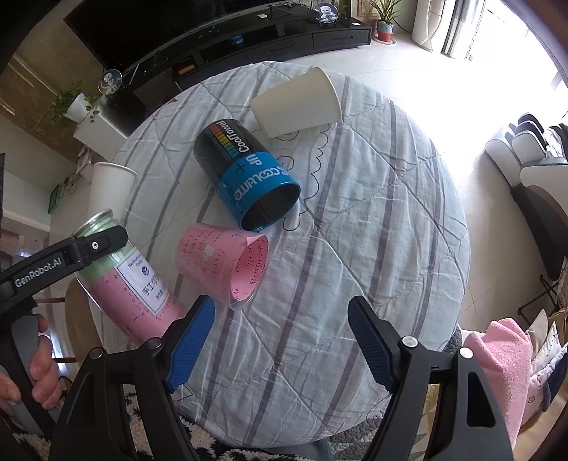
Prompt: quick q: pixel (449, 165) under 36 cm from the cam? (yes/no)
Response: No.

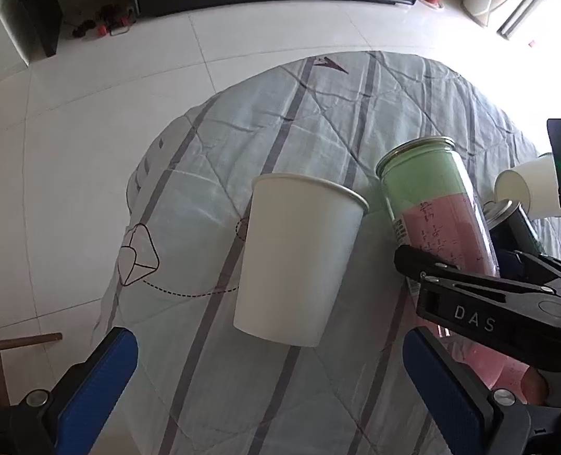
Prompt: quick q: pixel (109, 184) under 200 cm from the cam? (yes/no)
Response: Yes.

